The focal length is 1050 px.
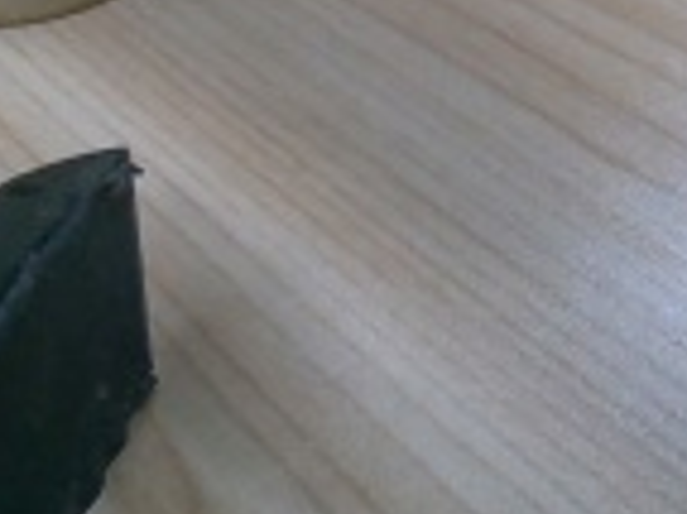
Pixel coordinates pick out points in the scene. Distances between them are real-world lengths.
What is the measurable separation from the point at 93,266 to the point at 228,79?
0.05m

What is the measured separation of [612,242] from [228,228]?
0.04 metres

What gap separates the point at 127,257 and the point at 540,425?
4.3 cm

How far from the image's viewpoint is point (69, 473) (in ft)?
0.25

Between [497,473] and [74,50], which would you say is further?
[74,50]

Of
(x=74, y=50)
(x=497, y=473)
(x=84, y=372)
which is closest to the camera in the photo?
(x=84, y=372)

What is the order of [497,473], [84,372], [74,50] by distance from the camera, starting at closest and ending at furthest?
[84,372], [497,473], [74,50]

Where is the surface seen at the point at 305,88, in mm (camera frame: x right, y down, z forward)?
(-4, -19, 118)

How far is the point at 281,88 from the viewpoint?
0.12m

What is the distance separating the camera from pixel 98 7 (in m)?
0.12

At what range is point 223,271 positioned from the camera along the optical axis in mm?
110

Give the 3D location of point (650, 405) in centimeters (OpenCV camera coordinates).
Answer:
(3.0, 1.4, 10.1)

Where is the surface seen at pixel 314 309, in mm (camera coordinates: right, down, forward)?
(-3, 5, 108)

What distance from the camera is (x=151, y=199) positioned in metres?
0.11

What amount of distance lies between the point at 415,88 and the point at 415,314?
27 millimetres

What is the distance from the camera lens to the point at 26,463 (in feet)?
0.22

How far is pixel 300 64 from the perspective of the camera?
4.69 inches

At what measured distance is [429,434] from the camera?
102 millimetres

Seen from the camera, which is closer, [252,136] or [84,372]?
[84,372]

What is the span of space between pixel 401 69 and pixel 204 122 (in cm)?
2.3

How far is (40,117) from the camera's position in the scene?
4.68 inches

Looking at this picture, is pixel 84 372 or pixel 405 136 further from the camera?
pixel 405 136

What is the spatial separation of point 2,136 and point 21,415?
0.193ft
